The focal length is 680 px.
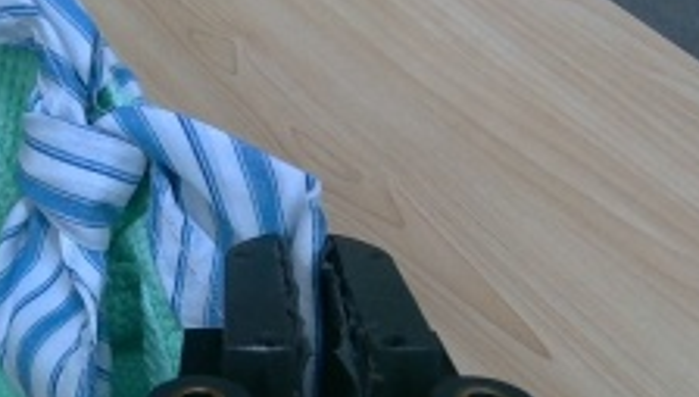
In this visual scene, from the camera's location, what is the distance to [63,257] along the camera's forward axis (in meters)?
0.097

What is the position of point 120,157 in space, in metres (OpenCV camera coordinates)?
(-0.035, -0.006, 0.099)

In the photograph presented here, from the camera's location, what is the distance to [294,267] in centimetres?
8.9

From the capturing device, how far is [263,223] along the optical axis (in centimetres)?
9.1

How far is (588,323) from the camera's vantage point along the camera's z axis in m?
0.265

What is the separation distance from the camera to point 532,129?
314 millimetres

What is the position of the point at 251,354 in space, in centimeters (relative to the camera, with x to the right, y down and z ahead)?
(-1.0, 1.6, 7.0)

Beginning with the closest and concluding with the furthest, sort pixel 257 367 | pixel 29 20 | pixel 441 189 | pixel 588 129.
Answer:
pixel 257 367 < pixel 29 20 < pixel 441 189 < pixel 588 129

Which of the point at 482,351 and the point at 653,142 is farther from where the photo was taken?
the point at 653,142

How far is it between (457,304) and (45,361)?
186 mm

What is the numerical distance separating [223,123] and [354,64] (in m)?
0.070

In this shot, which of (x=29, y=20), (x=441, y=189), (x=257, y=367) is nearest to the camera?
(x=257, y=367)

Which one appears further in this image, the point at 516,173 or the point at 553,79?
the point at 553,79

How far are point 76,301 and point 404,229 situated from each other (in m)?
0.186

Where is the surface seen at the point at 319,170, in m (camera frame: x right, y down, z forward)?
(-0.013, -0.011, 0.277)

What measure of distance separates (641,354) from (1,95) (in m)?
0.233

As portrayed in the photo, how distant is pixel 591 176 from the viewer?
305 mm

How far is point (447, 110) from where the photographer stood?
1.016 ft

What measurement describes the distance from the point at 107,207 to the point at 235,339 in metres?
0.037

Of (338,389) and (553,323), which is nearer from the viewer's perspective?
(338,389)

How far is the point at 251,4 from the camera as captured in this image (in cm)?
32.1

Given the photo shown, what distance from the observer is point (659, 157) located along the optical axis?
32.0cm
